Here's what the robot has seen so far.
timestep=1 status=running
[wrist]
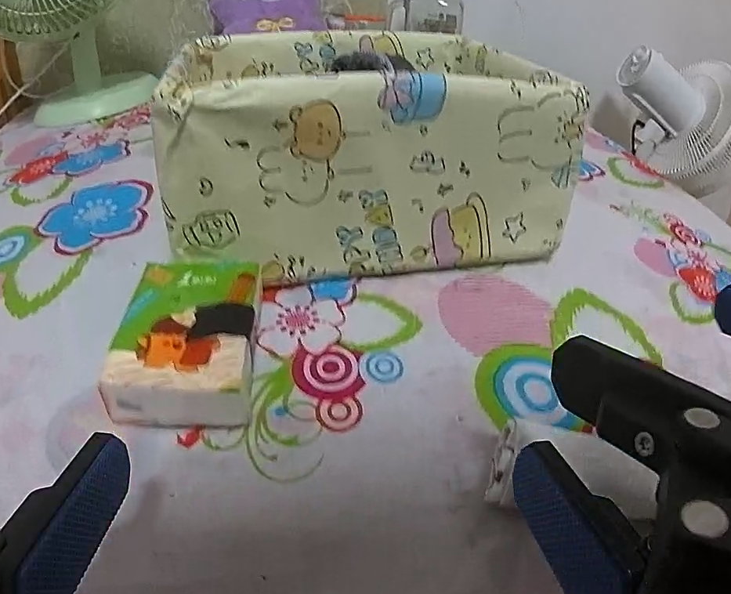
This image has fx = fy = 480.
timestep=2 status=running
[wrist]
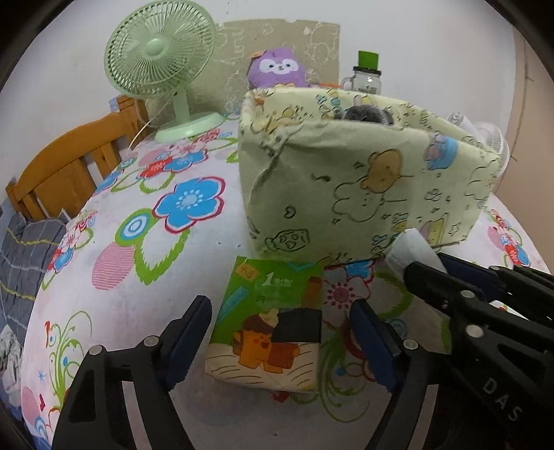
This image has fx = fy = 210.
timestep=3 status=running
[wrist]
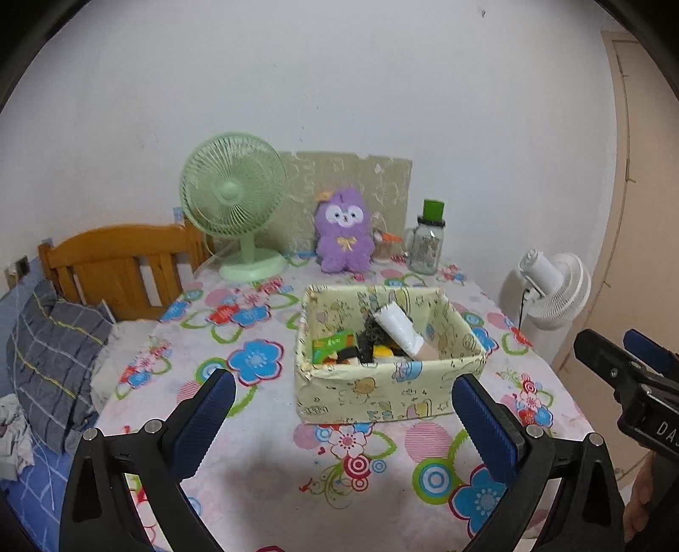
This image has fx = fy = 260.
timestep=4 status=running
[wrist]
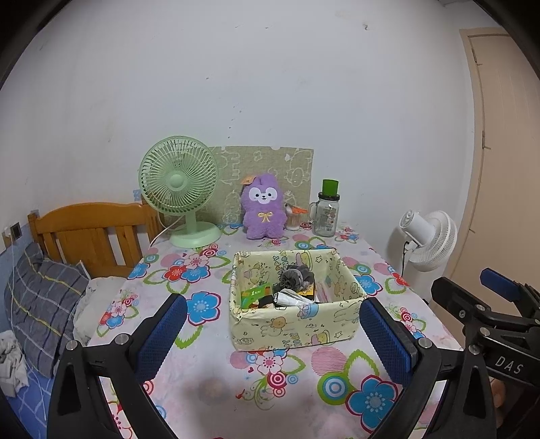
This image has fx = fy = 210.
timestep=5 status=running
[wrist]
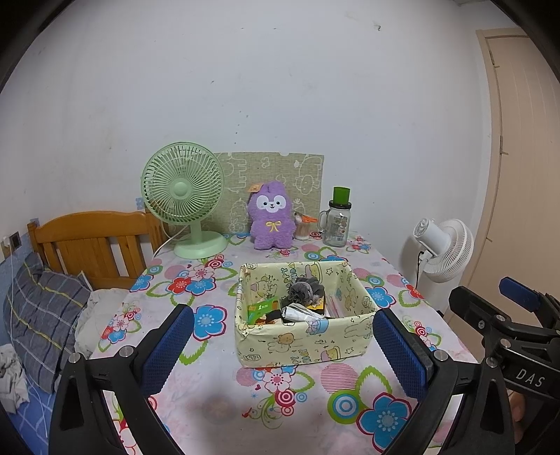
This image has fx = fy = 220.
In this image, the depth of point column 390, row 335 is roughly 8.4 cm.
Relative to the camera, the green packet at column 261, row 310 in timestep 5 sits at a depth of 31.6 cm.
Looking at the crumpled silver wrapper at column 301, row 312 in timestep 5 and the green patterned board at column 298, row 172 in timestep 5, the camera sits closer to the crumpled silver wrapper.
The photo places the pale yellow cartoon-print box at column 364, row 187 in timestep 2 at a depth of 9.2 cm.
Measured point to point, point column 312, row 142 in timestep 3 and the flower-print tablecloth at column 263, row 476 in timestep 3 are 69.7 cm apart.
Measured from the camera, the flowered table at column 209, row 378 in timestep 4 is 23.9 cm away.
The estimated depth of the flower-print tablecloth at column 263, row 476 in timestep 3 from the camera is 21.0 cm.
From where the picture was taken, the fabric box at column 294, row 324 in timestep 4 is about 26.3 cm away.
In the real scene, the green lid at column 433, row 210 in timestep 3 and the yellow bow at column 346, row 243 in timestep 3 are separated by 22.6 cm, point to point.
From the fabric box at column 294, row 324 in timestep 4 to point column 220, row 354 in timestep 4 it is 13.1 cm.
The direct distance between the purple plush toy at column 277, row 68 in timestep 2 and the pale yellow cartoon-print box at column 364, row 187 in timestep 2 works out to 46.6 cm.
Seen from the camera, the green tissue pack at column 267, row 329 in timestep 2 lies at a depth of 9.7 cm.
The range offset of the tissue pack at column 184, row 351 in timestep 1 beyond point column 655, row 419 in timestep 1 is 8.2 cm.
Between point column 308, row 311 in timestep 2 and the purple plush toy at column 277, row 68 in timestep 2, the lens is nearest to point column 308, row 311 in timestep 2.
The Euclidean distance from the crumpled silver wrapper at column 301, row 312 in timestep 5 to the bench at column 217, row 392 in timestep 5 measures 17.1 cm.
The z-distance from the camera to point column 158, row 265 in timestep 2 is 15.5 cm.
